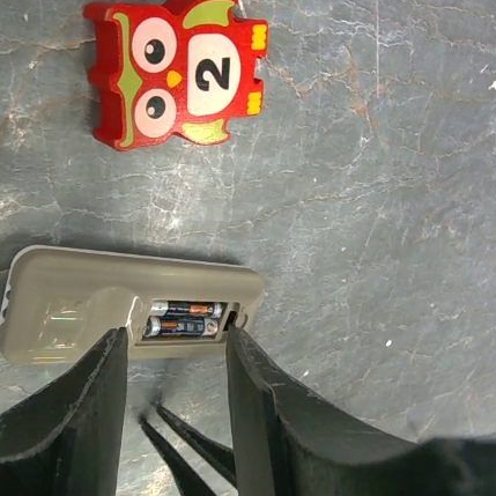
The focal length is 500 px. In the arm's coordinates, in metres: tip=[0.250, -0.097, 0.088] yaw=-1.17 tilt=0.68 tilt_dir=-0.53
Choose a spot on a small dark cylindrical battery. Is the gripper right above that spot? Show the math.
Small dark cylindrical battery: pixel (163, 326)
Going straight down, the gripper lands at: (89, 260)
Gap right in the image ≈ 0.031 m
Gap up in the image ≈ -0.041 m
Image right, in the arm's axes = (cos(yaw), sin(yaw)) = (cos(-1.17), sin(-1.17)) = (0.390, -0.921)
Image up, in the arm's axes = (-sin(yaw), cos(yaw)) = (0.921, 0.390)
Move = gap right × image right + gap up × image up = 0.031 × (0.390, -0.921) + (-0.041) × (0.921, 0.390) = (-0.026, -0.045) m
New position = tip + move = (0.250, -0.097) + (-0.026, -0.045) = (0.224, -0.142) m
Distance to move = √((-0.026)² + (-0.045)²) = 0.052 m
Lined up (within 0.02 m)? 0.052 ≥ 0.02, so no
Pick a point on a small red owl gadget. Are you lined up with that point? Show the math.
Small red owl gadget: pixel (180, 52)
Going straight down, the gripper lands at: (89, 260)
Gap right in the image ≈ 0.040 m
Gap up in the image ≈ 0.074 m
Image right, in the arm's axes = (cos(yaw), sin(yaw)) = (cos(-1.17), sin(-1.17)) = (0.390, -0.921)
Image up, in the arm's axes = (-sin(yaw), cos(yaw)) = (0.921, 0.390)
Move = gap right × image right + gap up × image up = 0.040 × (0.390, -0.921) + 0.074 × (0.921, 0.390) = (0.084, -0.008) m
New position = tip + move = (0.250, -0.097) + (0.084, -0.008) = (0.334, -0.105) m
Distance to move = √(0.084² + (-0.008)²) = 0.084 m
Lined up (within 0.02 m)? 0.084 ≥ 0.02, so no
